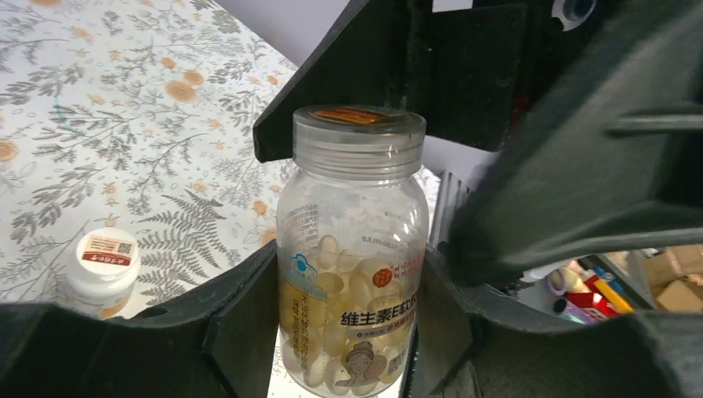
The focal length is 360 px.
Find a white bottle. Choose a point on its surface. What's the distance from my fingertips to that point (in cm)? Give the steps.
Where the fingertips would meet: at (347, 247), depth ≈ 14.9 cm
White bottle: at (101, 275), depth ≈ 25.6 cm
Ahead = object depth - fingertip depth = 25.6 - 14.9 = 10.7 cm
Right of the fingertips ≈ -18.0 cm
Down from the fingertips ≈ 3.4 cm
Straight-line distance = √(ahead² + right² + down²) = √(10.7² + (-18.0)² + 3.4²) = 21.2 cm
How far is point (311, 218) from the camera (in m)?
0.101
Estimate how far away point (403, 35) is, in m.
0.135
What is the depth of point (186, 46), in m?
0.569
